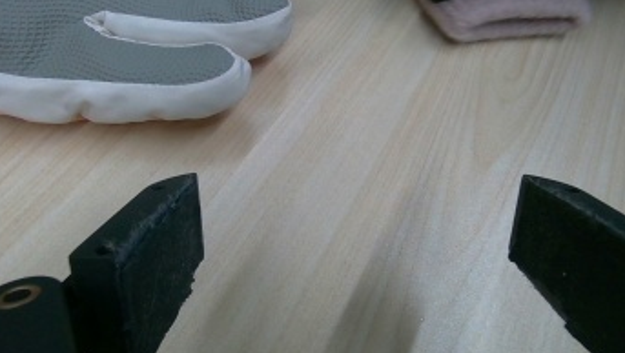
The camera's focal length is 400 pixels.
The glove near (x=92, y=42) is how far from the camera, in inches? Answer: 5.0 in
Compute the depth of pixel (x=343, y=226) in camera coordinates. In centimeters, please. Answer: 13.7 cm
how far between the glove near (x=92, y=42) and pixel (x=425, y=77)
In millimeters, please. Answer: 129 mm
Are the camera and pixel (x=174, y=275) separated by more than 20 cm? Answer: No
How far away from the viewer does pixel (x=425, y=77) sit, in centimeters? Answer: 17.3 cm
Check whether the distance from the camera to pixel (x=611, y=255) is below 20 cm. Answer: Yes
